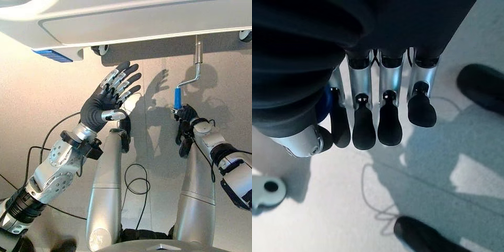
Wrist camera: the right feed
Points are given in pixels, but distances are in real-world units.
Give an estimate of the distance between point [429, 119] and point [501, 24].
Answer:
It's about 40.5 centimetres.
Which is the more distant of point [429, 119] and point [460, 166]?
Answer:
I think point [460, 166].
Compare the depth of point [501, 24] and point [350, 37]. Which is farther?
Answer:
Looks like point [501, 24].
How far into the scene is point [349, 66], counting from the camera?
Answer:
Approximately 12.2 centimetres.
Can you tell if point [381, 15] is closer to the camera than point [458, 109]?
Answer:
yes
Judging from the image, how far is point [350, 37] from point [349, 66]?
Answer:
Roughly 6.7 centimetres in a straight line.
